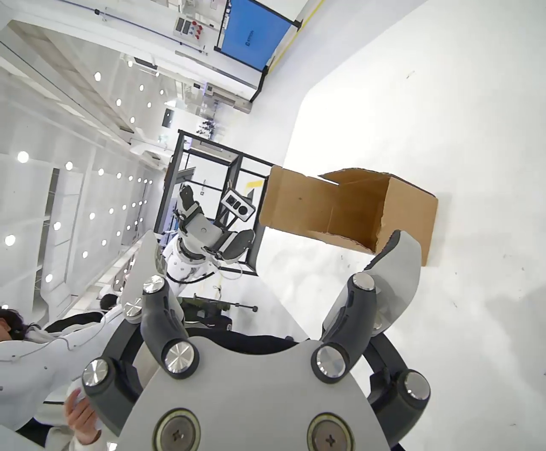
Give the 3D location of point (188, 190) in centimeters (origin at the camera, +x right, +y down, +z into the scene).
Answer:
(-9.8, -3.6, 28.2)

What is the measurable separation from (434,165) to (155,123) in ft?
20.372

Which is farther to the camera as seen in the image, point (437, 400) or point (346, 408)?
point (437, 400)

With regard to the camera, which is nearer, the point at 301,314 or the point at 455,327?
the point at 455,327

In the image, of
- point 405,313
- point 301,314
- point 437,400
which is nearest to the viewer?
point 437,400

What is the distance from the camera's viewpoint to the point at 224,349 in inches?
2.45

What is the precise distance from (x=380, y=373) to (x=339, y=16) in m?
2.986

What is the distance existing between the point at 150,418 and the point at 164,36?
4364 mm

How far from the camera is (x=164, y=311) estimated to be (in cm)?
7.4

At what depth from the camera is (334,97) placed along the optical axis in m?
0.486

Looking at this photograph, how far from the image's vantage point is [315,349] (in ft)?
0.198

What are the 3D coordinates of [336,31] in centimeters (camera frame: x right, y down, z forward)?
(79.8, -189.4, 196.6)

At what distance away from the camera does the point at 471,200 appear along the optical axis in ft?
0.631

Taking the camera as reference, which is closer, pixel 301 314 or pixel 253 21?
pixel 301 314

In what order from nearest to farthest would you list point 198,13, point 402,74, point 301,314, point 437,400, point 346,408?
point 346,408 → point 437,400 → point 402,74 → point 301,314 → point 198,13

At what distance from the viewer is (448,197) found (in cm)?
21.4

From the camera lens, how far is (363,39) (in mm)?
1545

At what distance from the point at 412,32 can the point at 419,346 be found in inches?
18.09

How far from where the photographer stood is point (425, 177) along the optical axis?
0.797 ft

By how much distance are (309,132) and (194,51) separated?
3879 millimetres

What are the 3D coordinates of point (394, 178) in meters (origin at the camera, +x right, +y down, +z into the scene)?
(0.142, -0.040, 0.207)

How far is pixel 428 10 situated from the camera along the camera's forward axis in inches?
10.75

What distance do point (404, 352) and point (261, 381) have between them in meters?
0.261
